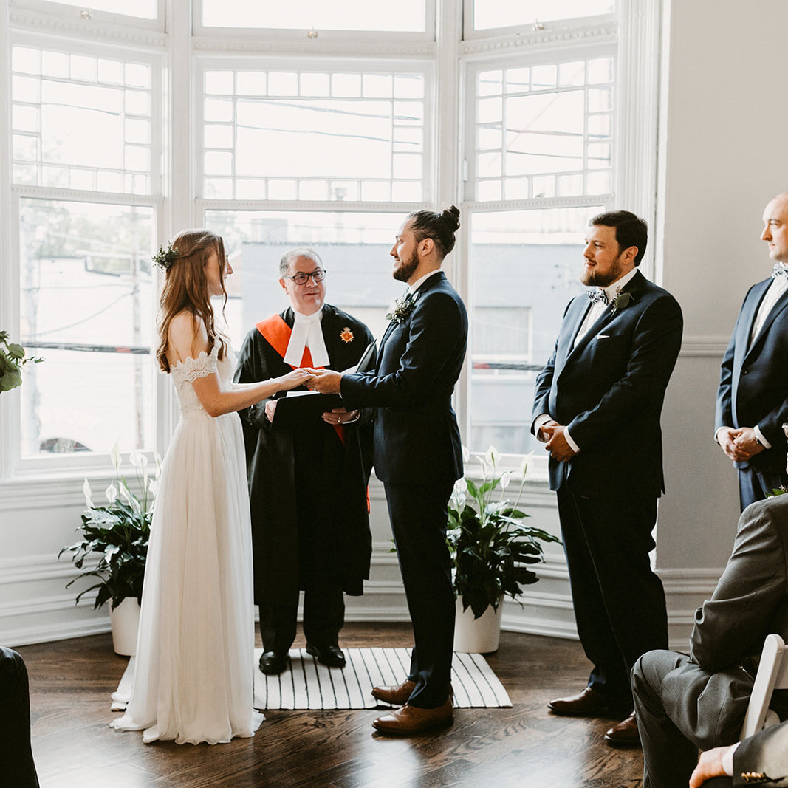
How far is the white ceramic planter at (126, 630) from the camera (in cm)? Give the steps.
Edge pixels: (127, 597), (127, 656)
Real size: about 26.2 cm
Apparent size = 656 - 597 = 59 px
Focal length: about 910 px
Depth = focal length * real size / apparent size = 910 * 26.2 / 59 = 404.1 cm
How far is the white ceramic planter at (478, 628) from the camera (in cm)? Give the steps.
Edge pixels: (460, 596), (460, 652)
Real size: about 25.1 cm
Apparent size = 652 - 596 = 56 px
Depth = focal length * real size / apparent size = 910 * 25.1 / 56 = 407.9 cm
